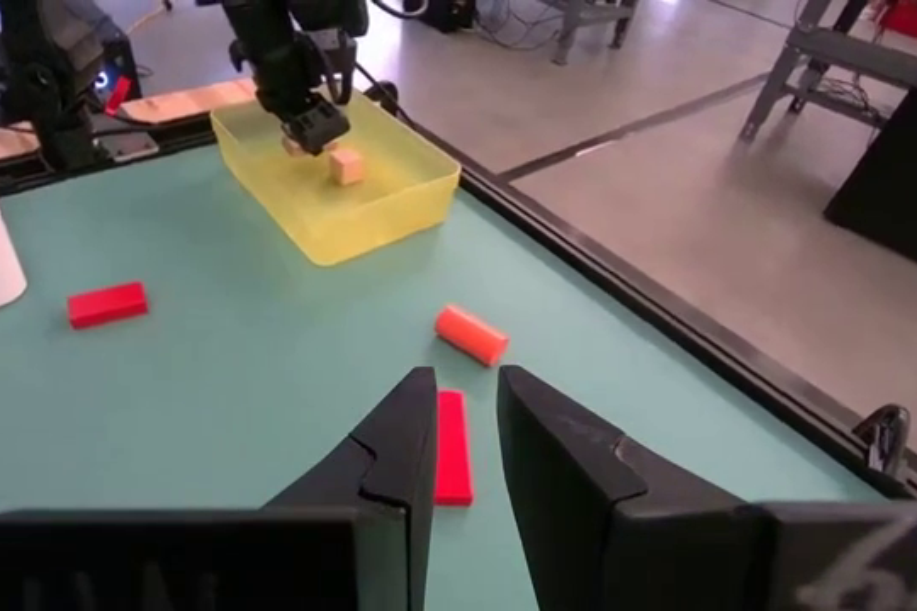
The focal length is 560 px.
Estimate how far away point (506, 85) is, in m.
3.145
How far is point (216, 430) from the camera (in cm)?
41.8
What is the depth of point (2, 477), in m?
0.376
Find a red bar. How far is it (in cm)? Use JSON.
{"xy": [450, 450], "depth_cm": 40.7}
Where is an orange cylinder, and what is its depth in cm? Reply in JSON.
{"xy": [472, 333], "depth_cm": 48.1}
